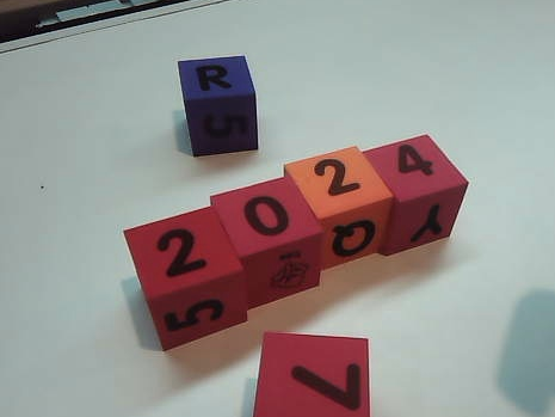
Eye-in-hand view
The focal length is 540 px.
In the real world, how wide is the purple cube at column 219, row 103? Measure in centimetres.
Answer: 5.0 centimetres
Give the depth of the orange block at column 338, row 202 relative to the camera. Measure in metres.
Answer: 0.314 metres
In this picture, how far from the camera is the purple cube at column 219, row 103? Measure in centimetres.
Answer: 38.1 centimetres
